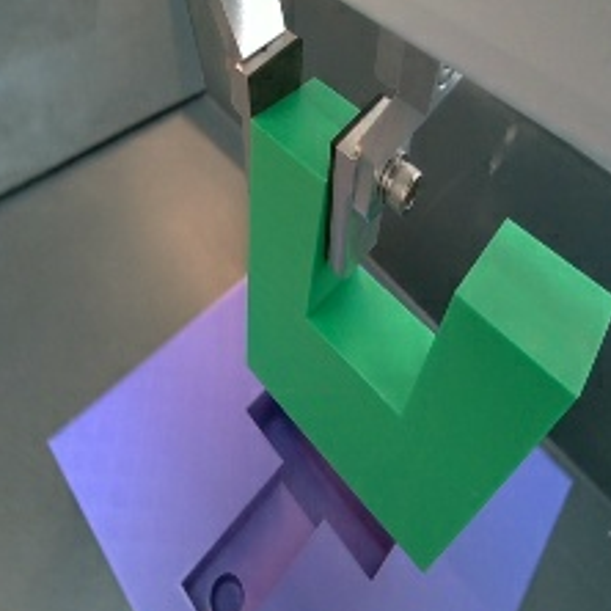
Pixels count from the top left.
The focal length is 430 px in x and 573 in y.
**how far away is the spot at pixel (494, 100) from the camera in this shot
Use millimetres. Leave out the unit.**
321

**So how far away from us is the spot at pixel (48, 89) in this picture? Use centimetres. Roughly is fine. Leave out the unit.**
41

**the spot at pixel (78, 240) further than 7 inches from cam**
yes

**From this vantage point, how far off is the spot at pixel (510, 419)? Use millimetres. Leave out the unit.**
106

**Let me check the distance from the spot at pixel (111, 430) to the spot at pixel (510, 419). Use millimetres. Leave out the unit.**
223

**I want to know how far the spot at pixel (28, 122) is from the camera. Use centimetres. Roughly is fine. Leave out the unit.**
40

